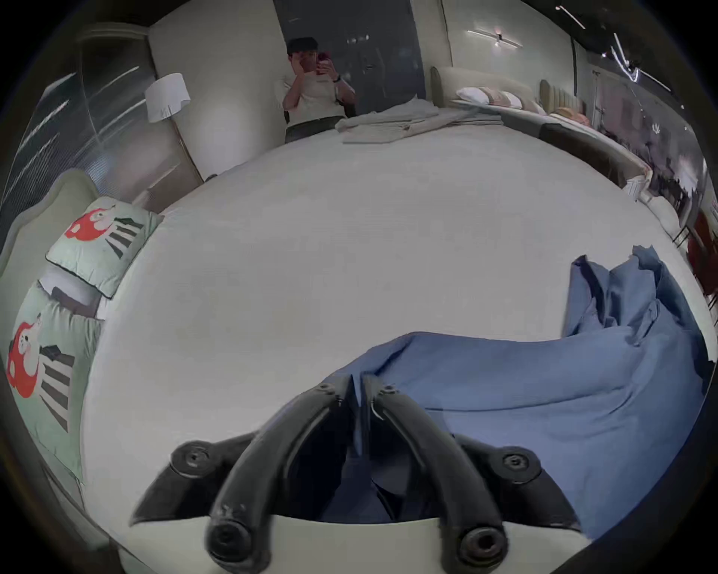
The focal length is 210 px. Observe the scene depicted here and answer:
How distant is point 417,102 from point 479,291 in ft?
3.073

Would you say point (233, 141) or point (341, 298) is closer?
point (341, 298)

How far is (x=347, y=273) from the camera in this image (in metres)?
0.188

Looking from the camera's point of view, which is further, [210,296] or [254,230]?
[254,230]

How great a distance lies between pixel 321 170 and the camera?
37.8cm

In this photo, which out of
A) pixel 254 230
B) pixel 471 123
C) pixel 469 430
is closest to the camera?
pixel 469 430

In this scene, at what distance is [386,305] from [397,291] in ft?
0.050

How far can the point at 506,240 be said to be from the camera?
0.177 m

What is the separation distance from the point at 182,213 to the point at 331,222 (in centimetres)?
62.6

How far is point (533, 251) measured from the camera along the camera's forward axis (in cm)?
16.1

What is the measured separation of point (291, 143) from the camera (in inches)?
27.59

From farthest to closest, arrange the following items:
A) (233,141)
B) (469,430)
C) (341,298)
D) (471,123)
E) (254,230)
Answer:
(233,141), (471,123), (254,230), (341,298), (469,430)

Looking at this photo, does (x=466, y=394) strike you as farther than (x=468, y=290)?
No

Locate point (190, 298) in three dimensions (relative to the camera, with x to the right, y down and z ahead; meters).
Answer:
(-0.217, 0.015, 0.217)

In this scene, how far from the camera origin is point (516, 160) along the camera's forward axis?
30.5 cm

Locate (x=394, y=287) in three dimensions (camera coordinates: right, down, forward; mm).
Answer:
(28, 1, 169)

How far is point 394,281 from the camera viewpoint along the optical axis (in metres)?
0.172

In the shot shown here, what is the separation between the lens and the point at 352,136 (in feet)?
1.698

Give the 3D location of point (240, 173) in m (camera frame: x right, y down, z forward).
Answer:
(-0.403, -0.383, 0.581)

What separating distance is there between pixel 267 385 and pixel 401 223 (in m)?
0.198

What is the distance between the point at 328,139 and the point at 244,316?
25.72 inches

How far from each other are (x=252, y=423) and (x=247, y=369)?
4.4cm

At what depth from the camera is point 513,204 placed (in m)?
0.212
